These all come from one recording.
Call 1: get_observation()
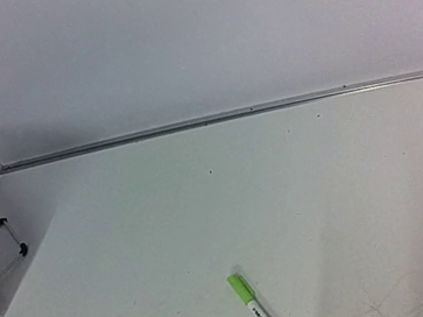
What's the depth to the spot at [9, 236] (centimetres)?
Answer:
69.8 centimeters
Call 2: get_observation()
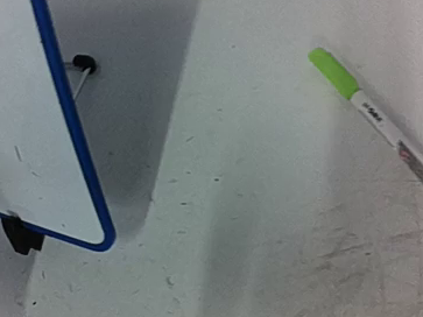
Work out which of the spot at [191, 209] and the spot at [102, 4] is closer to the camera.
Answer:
the spot at [191, 209]
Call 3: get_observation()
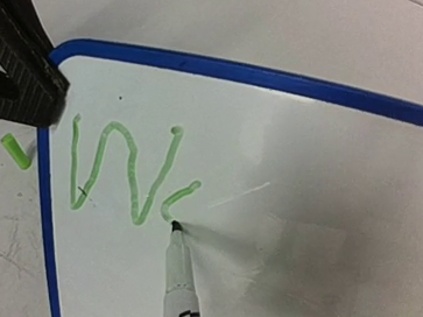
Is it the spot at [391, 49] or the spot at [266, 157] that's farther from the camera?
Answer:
the spot at [391, 49]
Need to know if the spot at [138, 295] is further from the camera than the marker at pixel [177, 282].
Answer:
yes
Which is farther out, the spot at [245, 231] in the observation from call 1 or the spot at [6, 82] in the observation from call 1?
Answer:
the spot at [6, 82] in the observation from call 1
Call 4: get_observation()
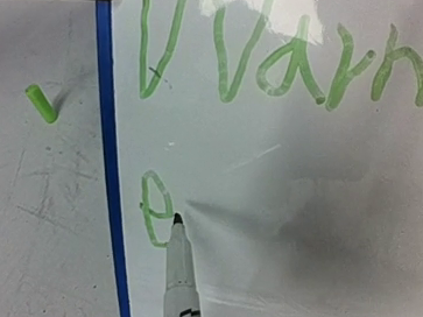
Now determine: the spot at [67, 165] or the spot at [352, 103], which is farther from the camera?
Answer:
the spot at [67, 165]
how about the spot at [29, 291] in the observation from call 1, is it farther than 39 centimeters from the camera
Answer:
yes
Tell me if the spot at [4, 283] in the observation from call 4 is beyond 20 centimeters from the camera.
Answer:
yes
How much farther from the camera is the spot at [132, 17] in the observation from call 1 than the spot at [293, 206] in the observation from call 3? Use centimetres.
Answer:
42.3 centimeters
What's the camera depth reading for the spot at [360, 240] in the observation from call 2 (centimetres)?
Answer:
21.1 centimeters
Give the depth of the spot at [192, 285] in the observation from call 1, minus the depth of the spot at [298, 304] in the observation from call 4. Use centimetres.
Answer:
30.2 centimeters
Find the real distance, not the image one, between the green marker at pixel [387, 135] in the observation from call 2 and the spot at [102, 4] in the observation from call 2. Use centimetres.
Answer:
28.4 centimeters
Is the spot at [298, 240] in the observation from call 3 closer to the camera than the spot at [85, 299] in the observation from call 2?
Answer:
yes
